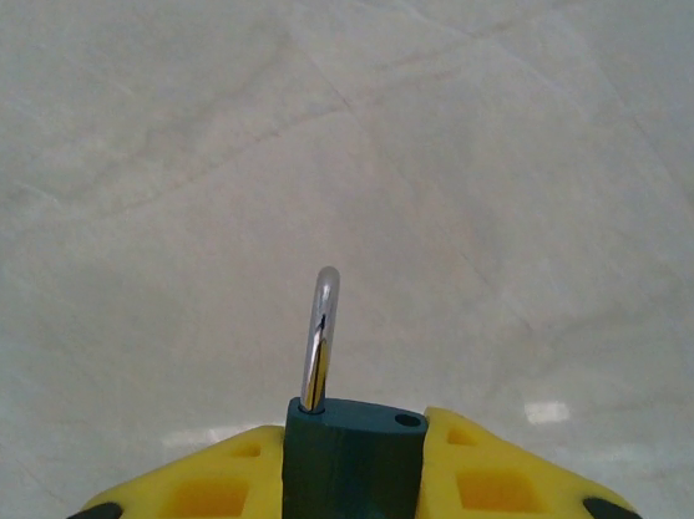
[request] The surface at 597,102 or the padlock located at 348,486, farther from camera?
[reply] The surface at 597,102 is more distant.
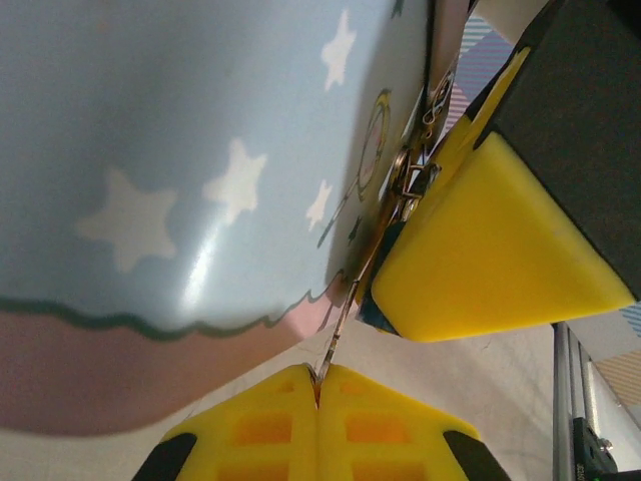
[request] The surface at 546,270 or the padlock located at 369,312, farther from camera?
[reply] The padlock located at 369,312 is more distant.
